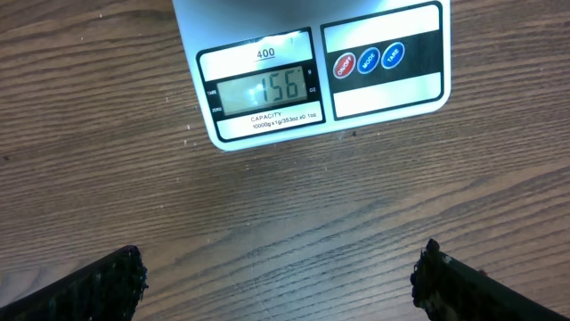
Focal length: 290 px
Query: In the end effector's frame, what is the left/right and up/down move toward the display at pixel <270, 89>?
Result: Left: 1 cm / up: 3 cm
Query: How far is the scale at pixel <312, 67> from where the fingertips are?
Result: 12 cm
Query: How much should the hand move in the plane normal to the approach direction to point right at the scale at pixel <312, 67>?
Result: Right: 2 cm / up: 5 cm
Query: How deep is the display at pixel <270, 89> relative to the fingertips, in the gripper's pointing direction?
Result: 10 cm
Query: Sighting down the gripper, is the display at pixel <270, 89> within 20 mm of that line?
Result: No
